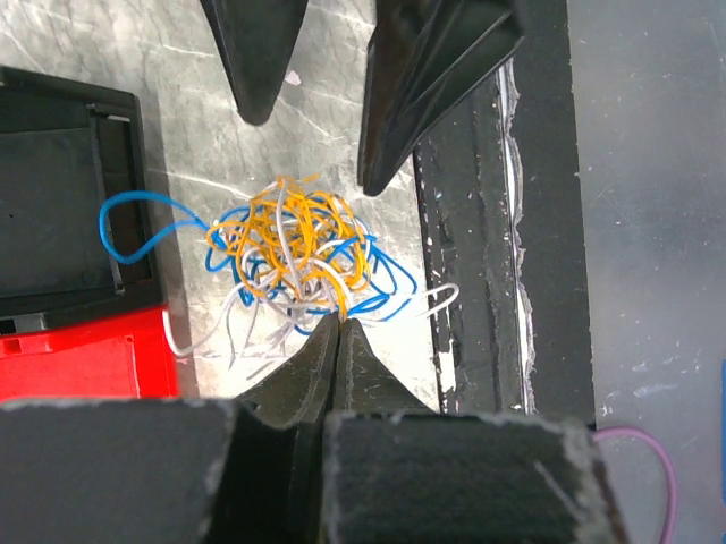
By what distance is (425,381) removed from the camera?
12.62 inches

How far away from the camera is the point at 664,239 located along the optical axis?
0.331 m

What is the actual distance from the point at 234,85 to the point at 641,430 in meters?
0.378

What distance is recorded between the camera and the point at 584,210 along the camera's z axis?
0.318 meters

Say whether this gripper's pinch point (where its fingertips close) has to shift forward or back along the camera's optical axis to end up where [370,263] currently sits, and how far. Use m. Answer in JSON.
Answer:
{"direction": "forward", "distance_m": 0.155}

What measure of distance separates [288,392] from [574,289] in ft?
0.964

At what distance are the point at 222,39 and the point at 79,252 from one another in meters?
0.182

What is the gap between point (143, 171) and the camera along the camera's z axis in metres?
0.251

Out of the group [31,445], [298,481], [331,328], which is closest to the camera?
[31,445]

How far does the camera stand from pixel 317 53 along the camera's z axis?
283mm

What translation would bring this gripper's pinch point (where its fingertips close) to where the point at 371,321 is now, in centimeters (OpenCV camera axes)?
(1.3, 1.5, 16.0)

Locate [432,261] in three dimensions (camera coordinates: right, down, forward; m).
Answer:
(0.050, -0.009, 0.310)

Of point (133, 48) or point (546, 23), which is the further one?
point (546, 23)

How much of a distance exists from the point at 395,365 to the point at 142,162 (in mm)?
207

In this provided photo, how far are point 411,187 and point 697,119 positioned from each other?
8.76 inches

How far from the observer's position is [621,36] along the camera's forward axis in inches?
12.14

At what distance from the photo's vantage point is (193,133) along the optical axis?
27.9 cm

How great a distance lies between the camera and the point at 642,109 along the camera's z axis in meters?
0.317

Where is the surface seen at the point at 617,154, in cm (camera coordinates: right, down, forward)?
(18.5, -8.7, 31.8)

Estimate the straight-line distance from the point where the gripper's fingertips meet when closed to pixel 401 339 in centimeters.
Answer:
17.0

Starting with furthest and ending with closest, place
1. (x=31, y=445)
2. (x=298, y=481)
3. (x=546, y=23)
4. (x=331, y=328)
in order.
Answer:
(x=546, y=23), (x=331, y=328), (x=298, y=481), (x=31, y=445)

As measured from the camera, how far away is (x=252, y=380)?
0.994 ft

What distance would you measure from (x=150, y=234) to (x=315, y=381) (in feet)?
0.663

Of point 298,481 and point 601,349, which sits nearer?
point 298,481

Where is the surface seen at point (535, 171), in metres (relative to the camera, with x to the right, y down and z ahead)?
(0.122, -0.072, 0.309)

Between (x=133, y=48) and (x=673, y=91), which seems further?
(x=673, y=91)

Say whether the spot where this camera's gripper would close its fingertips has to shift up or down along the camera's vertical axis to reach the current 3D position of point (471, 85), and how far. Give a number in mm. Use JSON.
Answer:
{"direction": "up", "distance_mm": 87}
